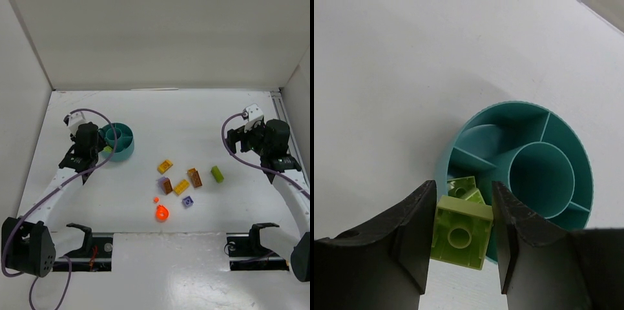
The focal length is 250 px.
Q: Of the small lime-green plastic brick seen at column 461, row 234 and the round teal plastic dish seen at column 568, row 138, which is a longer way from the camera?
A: The round teal plastic dish
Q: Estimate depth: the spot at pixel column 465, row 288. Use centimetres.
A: About 28.4 cm
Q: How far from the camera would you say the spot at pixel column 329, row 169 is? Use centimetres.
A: About 26.0 cm
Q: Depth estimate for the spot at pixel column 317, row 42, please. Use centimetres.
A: About 27.5 cm
